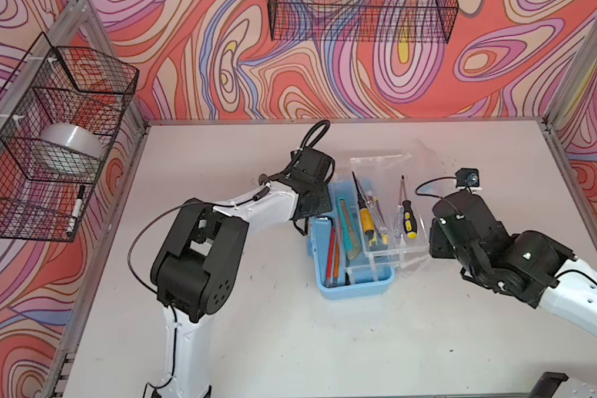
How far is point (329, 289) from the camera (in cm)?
84.7
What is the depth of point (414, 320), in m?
0.87
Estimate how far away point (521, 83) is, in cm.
119.7
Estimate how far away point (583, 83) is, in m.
1.15
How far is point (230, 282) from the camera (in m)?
0.57
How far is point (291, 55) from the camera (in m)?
1.12
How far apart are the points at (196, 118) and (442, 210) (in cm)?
89.6
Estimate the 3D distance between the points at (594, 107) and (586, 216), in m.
0.28
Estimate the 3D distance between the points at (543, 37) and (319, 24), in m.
0.57
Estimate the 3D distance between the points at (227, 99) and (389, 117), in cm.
47.5
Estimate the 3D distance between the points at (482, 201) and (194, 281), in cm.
38.5
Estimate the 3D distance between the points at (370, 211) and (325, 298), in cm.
21.5
